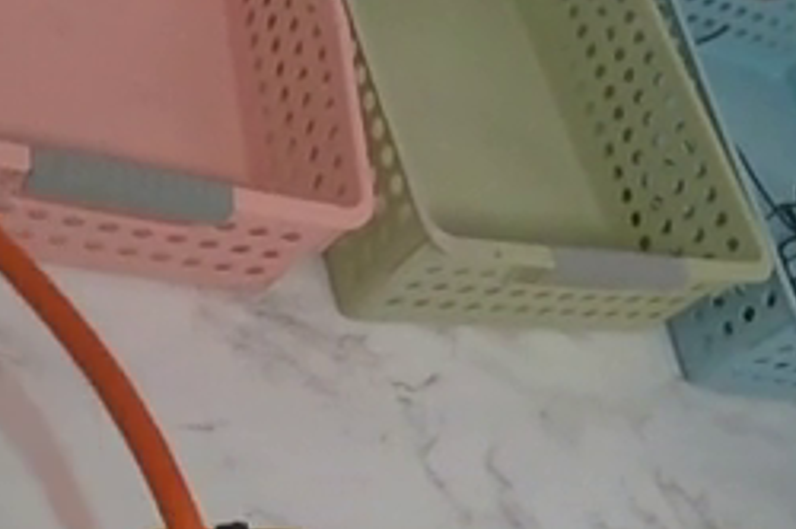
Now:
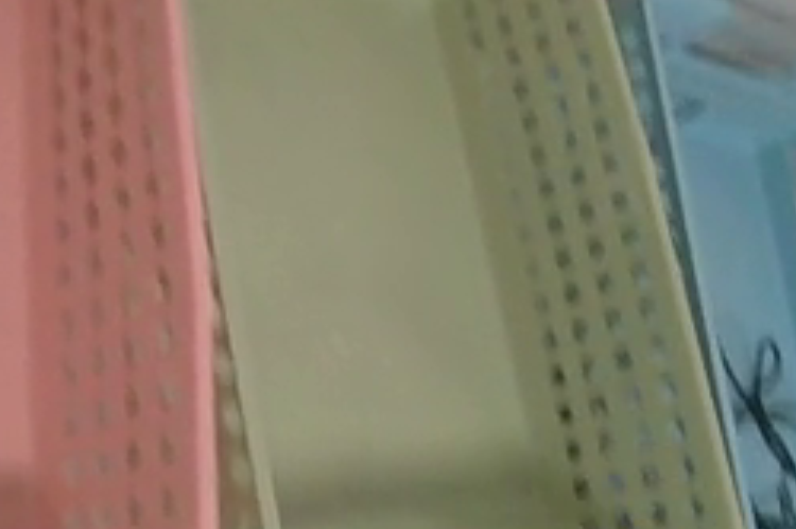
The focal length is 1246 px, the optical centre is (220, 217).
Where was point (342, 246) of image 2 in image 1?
[446, 92]
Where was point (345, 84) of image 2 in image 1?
[438, 1]
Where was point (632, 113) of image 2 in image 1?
out of view
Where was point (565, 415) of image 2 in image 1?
[627, 200]
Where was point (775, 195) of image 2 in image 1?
out of view
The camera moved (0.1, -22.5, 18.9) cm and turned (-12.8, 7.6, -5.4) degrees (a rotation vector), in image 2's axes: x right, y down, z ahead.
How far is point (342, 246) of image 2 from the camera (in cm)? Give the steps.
In image 1: (446, 92)
Lens distortion: small
Corrected for the turn = (446, 92) rotated by (12.8, -7.6, 5.4) degrees = (309, -181)
Disparity in y = -181 - 246 = -427 px
Pixels from centre = -181 - 217 = -398 px
Depth = (focal length * move down - pixels from centre * move ahead) / disparity = (1246 * (-22.5) - (-398) * 18.9) / (-427) = (-28035 - (-7522.2)) / (-427) = -20512.8 / (-427) = 48.0 cm
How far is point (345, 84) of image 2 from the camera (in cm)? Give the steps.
In image 1: (438, 1)
Lens distortion: small
Corrected for the turn = (438, 1) rotated by (12.8, -7.6, 5.4) degrees = (313, -281)
Disparity in y = -281 - 84 = -365 px
Pixels from centre = -281 - 217 = -498 px
Depth = (focal length * move down - pixels from centre * move ahead) / disparity = (1246 * (-22.5) - (-498) * 18.9) / (-365) = (-28035 - (-9412.2)) / (-365) = -18622.8 / (-365) = 51.0 cm
